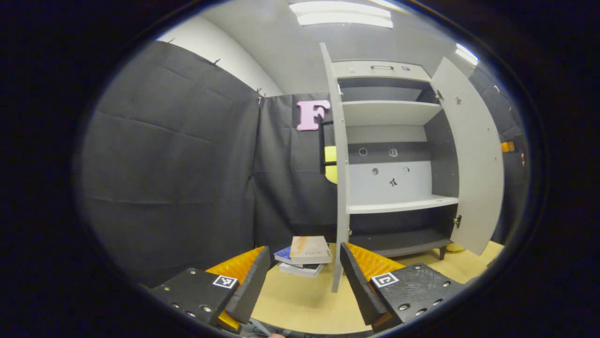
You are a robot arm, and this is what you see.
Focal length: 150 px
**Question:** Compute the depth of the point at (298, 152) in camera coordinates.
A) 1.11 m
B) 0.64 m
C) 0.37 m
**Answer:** A) 1.11 m

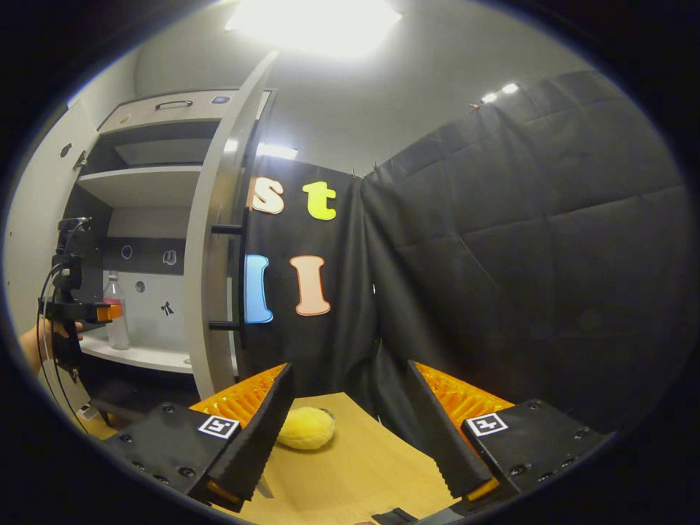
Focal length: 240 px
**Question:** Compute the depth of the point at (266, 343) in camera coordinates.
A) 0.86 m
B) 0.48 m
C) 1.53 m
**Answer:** A) 0.86 m

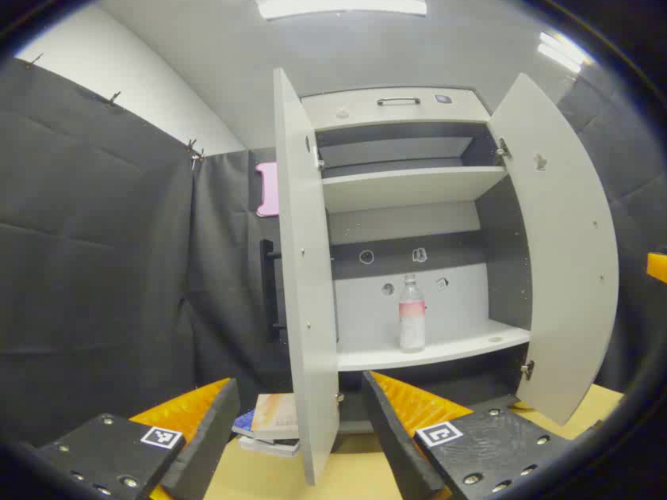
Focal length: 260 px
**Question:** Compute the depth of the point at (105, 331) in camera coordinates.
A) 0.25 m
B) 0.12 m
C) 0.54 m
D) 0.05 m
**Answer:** C) 0.54 m

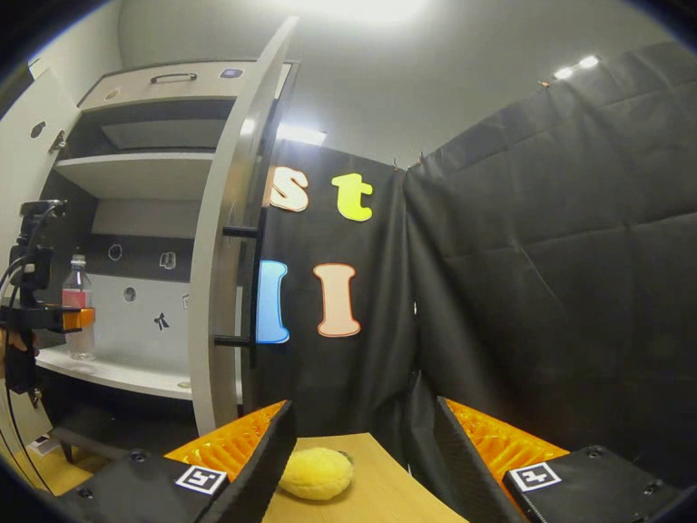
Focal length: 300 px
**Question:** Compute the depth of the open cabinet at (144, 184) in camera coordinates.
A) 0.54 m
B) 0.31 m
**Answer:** A) 0.54 m

